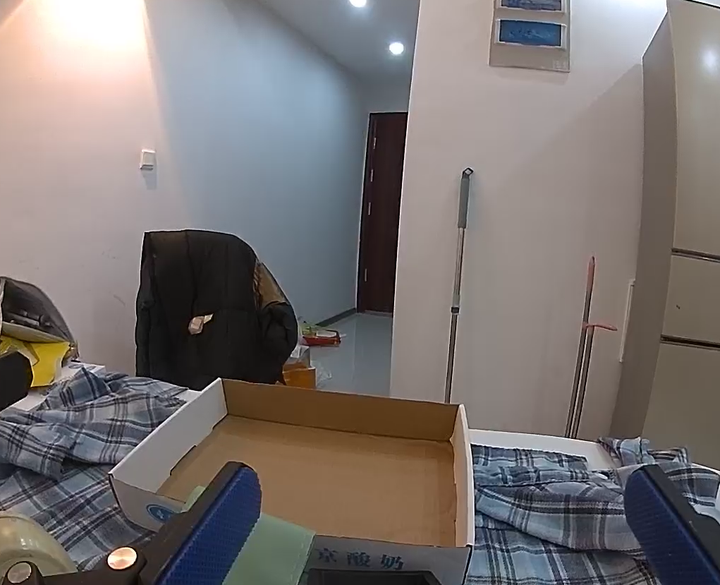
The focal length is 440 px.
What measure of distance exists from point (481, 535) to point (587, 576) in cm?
8.0

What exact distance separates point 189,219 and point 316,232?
61.93 inches

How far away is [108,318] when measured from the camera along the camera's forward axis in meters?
1.824

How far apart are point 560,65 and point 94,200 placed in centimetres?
203.2

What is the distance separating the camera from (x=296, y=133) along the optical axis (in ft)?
10.590

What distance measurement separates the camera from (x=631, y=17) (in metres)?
1.260

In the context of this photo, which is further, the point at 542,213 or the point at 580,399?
the point at 542,213

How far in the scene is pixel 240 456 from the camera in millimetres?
346

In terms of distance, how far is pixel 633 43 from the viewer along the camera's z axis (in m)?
1.276

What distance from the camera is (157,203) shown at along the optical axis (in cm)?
206.0

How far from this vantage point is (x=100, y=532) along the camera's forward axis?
0.230 metres

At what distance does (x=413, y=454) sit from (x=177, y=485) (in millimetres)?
205

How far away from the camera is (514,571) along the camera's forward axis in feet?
0.714

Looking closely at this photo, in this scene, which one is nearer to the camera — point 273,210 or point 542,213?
point 542,213

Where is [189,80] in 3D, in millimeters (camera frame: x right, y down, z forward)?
(-988, -1177, 2081)

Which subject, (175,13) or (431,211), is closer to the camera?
(431,211)

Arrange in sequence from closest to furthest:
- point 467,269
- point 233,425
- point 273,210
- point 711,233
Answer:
point 233,425, point 711,233, point 467,269, point 273,210

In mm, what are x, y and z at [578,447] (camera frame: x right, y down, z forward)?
(219, 157, 379)

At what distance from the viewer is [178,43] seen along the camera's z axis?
1.919 metres

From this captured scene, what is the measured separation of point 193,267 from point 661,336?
1.544 m

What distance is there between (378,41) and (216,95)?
1523mm

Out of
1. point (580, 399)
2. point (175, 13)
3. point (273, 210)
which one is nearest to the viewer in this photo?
point (580, 399)

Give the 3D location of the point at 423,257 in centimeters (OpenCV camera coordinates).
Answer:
(24.9, -13.8, 170.7)
